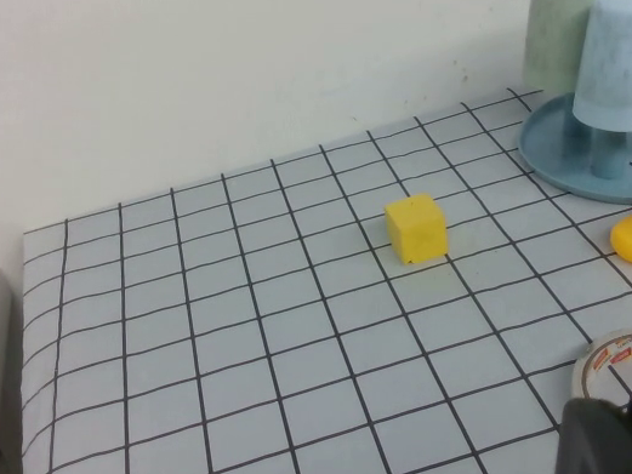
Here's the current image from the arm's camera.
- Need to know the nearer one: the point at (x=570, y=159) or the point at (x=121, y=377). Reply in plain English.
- The point at (x=121, y=377) is in front.
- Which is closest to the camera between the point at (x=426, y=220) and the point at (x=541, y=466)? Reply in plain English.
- Going with the point at (x=541, y=466).
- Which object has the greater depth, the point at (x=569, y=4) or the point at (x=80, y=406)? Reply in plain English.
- The point at (x=569, y=4) is more distant.
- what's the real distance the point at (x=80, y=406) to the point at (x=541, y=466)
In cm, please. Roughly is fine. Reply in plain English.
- About 29 cm.
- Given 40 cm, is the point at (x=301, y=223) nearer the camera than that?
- No.
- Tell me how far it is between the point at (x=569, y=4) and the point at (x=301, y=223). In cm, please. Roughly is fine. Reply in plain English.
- I'd say 27 cm.
